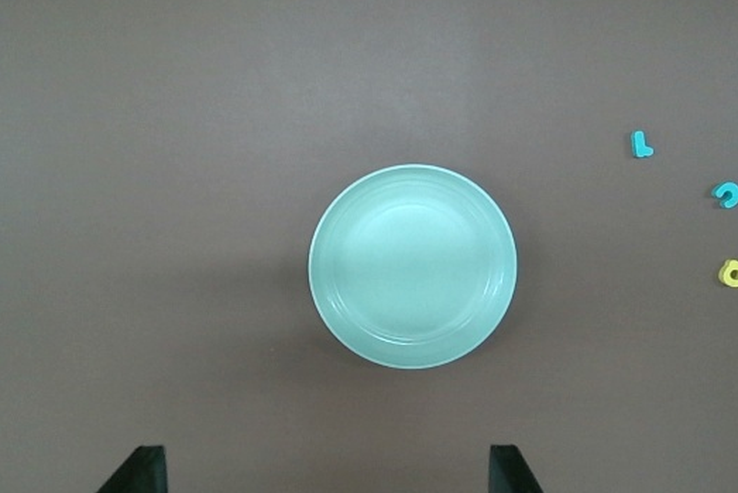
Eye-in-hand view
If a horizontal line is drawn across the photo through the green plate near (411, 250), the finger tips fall below it.
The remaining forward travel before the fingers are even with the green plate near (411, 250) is 37.9 centimetres.
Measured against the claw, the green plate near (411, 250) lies right.
